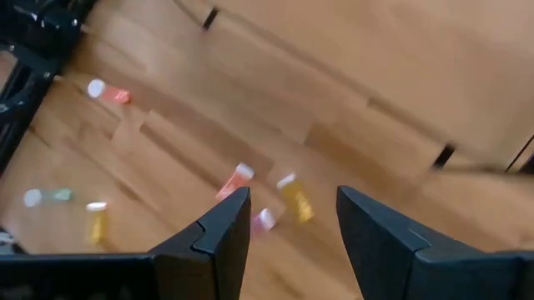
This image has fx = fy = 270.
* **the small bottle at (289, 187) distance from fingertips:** 282 mm.
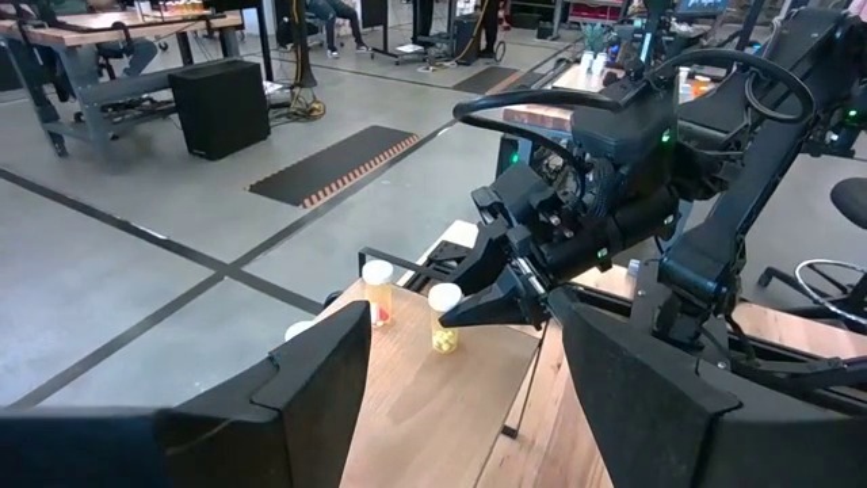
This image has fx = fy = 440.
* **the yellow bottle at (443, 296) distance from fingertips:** 252 mm.
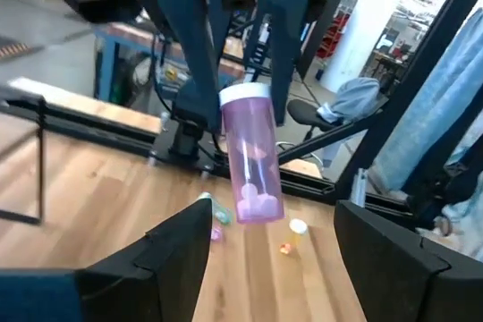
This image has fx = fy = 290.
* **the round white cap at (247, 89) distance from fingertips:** 65 mm.
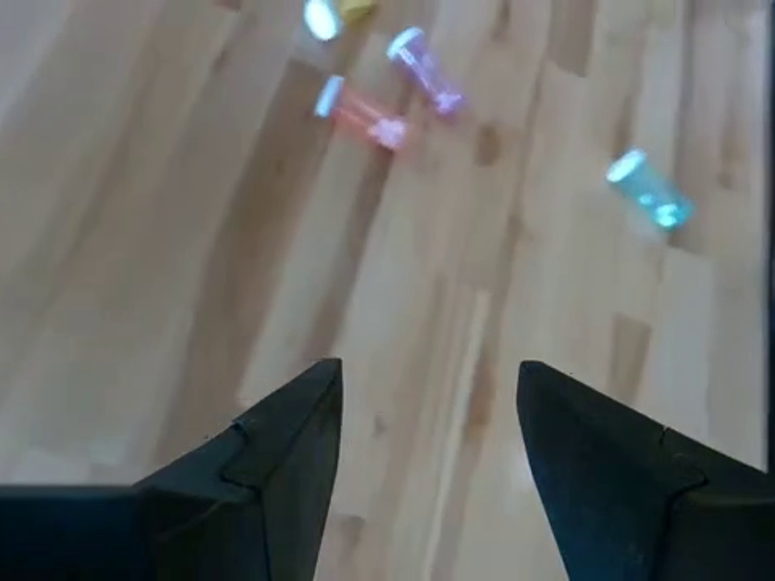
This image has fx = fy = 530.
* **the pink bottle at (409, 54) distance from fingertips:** 319 mm.
